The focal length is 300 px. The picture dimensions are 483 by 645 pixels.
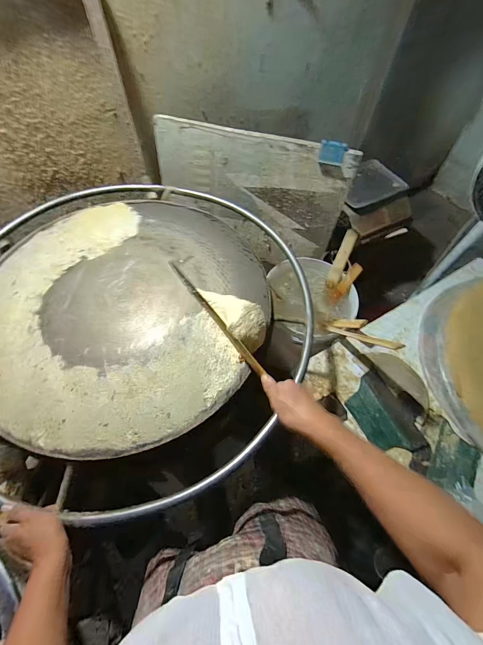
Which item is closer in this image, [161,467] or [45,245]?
[45,245]

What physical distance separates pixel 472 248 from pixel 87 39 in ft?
4.130

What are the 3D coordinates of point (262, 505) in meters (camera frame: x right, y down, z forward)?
(0.044, 0.400, 0.675)

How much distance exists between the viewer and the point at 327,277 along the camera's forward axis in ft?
3.244

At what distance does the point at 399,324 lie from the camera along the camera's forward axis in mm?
914

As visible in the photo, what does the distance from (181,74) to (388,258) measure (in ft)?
5.288

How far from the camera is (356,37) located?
1.081 metres

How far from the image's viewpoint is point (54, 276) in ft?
2.208

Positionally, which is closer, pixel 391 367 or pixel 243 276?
pixel 243 276

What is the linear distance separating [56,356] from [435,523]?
63.6 cm

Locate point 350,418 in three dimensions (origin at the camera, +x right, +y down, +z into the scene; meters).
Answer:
(0.264, 0.232, 0.752)

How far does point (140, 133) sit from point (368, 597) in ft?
3.553

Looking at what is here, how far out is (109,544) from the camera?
1.102 metres

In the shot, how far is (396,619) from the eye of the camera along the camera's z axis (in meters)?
0.236

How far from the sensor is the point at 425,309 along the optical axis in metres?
0.919

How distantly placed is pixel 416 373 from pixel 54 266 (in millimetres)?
944

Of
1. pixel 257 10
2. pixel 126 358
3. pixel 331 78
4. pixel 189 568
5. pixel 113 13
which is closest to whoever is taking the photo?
pixel 189 568

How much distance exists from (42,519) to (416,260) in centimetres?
215.5

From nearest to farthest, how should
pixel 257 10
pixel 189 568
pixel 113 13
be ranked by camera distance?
pixel 189 568 < pixel 113 13 < pixel 257 10

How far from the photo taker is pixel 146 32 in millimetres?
747

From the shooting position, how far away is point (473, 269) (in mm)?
1017

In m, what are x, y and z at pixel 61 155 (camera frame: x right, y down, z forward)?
(-0.511, -0.474, 0.841)

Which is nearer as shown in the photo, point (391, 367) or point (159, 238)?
point (159, 238)
